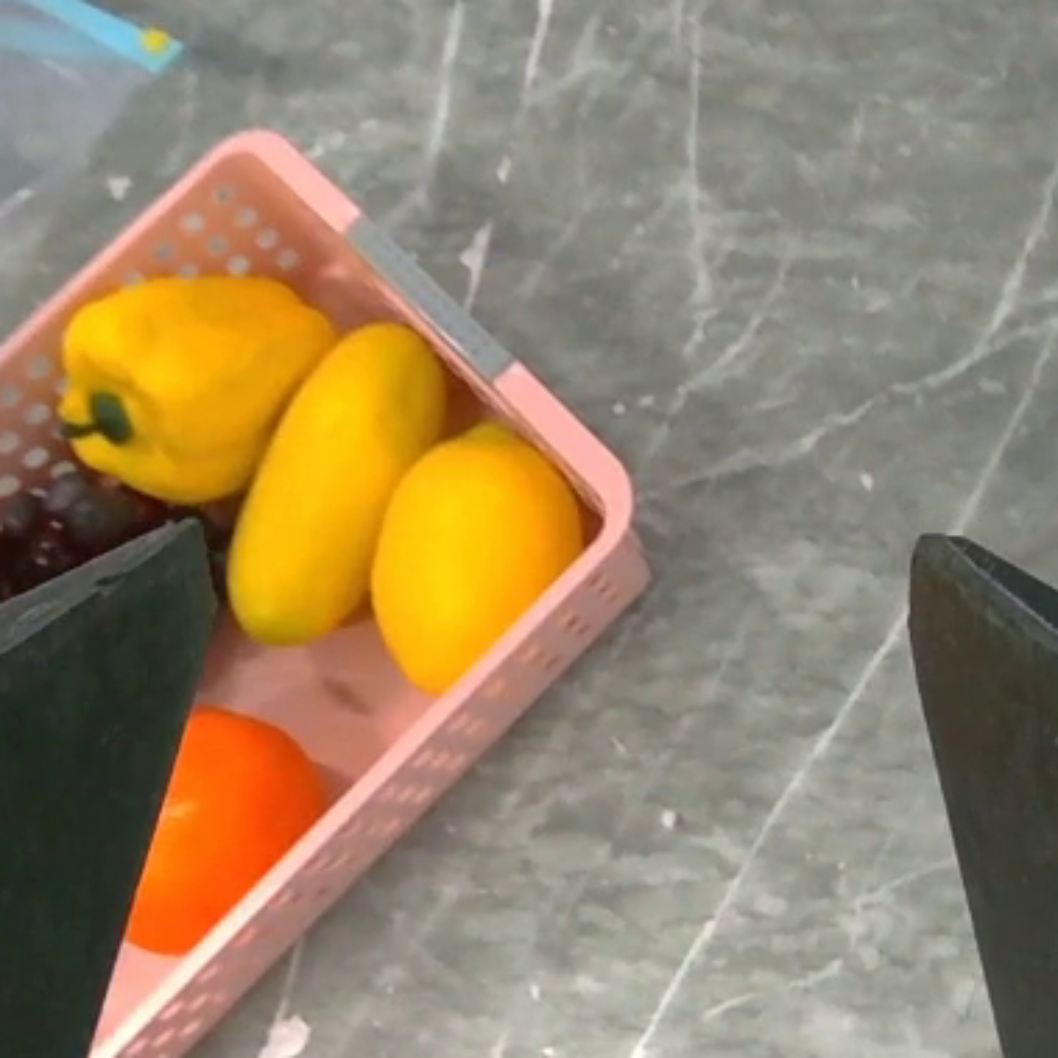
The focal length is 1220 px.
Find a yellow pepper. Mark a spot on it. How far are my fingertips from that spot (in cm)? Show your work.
Where the fingertips would meet: pixel (558, 560), depth ≈ 14.9 cm
Yellow pepper: pixel (194, 350), depth ≈ 40.0 cm
Ahead = object depth − fingertip depth = 40.0 − 14.9 = 25.1 cm
Right of the fingertips ≈ -13.0 cm
Down from the fingertips ≈ -3.8 cm
Distance = √(ahead² + right² + down²) = √(25.1² + (-13.0)² + (-3.8)²) = 28.5 cm
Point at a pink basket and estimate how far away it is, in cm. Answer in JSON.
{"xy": [249, 216], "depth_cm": 44.8}
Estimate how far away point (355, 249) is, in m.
0.400
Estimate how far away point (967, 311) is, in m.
0.431
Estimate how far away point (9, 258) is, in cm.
53.9
